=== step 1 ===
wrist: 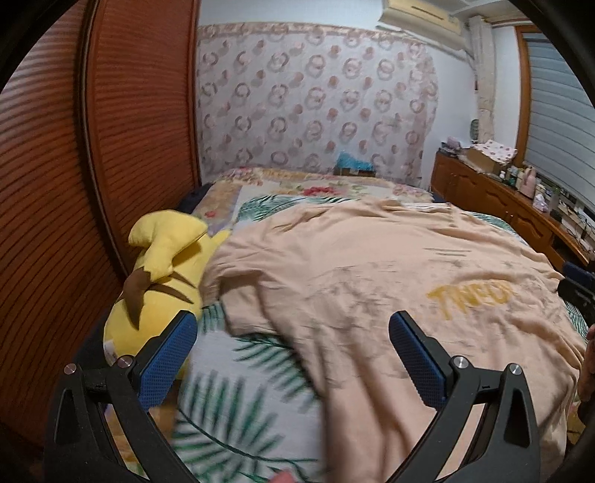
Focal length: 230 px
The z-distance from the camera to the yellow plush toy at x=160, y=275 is 33.5 cm.
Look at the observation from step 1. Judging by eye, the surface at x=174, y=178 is 93.1 cm from the camera.
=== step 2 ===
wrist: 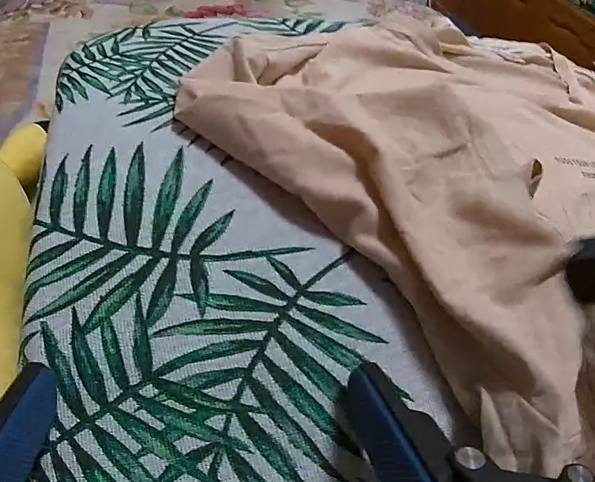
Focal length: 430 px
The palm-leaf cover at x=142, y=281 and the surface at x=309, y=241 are 5.8 cm apart.
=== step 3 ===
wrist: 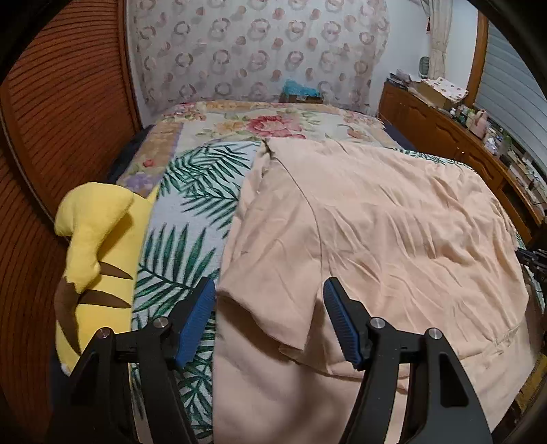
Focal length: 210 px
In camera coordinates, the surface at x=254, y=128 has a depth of 86.2 cm.
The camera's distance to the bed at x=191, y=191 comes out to 20.3 cm.
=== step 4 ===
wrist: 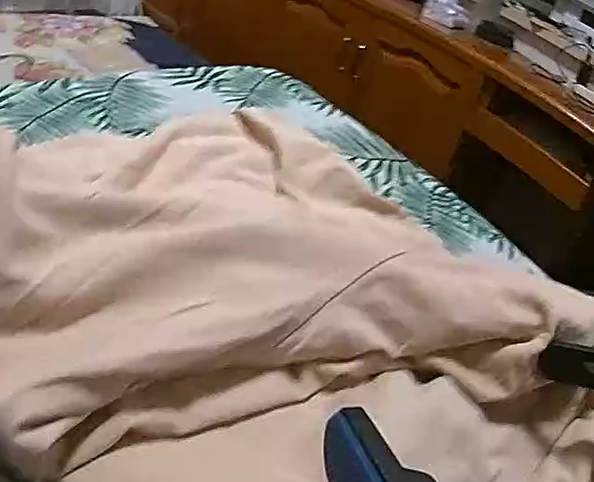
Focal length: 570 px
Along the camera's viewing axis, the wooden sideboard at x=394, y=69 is 141.8 cm out.
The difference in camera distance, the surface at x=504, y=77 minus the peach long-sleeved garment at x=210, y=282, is 100.8 cm.
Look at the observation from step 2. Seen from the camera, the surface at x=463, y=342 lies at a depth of 12.7 cm.
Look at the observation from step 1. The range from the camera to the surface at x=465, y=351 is 16.7 cm.
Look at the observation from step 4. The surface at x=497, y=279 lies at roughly 25.7 cm from the camera.
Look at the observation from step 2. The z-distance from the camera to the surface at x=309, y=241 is 15.1 cm.
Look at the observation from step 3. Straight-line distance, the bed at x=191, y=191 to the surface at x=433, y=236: 25.1 cm.
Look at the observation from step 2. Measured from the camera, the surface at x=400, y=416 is 9.0 cm away.
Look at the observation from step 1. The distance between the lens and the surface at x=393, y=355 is 17.2 cm.
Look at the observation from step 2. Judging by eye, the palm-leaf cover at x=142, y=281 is 12.7 cm from the camera.
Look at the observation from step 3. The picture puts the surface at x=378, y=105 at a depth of 166.3 cm.
